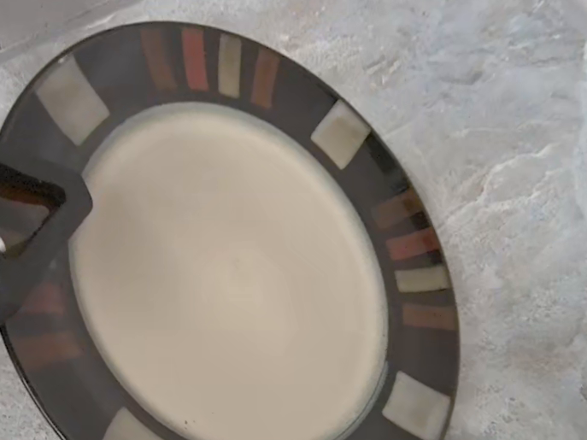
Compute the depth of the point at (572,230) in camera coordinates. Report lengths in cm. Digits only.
41.1

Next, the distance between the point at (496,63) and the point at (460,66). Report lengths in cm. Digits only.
2.7

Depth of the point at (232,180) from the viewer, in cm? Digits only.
29.8

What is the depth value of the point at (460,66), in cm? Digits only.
46.4

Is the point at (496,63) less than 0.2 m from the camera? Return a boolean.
false

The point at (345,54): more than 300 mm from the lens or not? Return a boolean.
true

